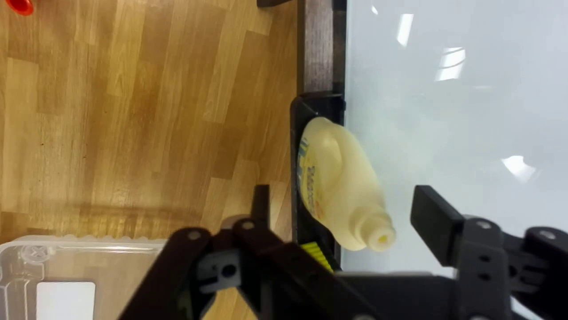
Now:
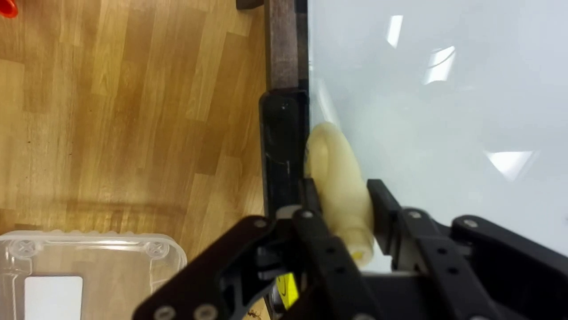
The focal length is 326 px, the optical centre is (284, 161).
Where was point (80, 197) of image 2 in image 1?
[94, 201]
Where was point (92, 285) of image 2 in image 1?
[105, 291]
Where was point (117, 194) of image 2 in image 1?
[132, 198]
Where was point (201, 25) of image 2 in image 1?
[220, 23]
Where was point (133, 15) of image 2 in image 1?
[150, 13]
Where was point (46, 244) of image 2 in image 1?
[59, 249]
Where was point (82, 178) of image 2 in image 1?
[96, 181]
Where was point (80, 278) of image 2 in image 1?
[92, 283]
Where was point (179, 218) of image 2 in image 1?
[194, 223]
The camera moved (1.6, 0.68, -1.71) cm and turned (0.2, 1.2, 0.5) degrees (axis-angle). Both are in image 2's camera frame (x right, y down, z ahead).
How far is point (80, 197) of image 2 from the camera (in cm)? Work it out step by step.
Same point in image 1: (94, 201)
Lens distortion: small
With the camera's turn undone = (94, 201) rotated by (-0.2, -1.2, -0.5) degrees = (85, 204)
Disparity in y = 204 - 197 = 7 px, too small to triangulate
Depth ~ 39.9 cm
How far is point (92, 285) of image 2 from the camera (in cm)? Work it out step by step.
Same point in image 1: (105, 291)
Lens distortion: small
With the camera's turn undone = (105, 291) rotated by (-0.2, -1.2, -0.5) degrees = (97, 295)
Disparity in y = 295 - 285 = 10 px
Pixels from centre = 295 - 161 = 134 px
Depth = (focal length * move down - pixels from centre * move ahead) / disparity = (326 * 0.68 - 134 * (-1.71)) / 10 = (221.68 - (-229.14)) / 10 = 450.82 / 10 = 45.1 cm
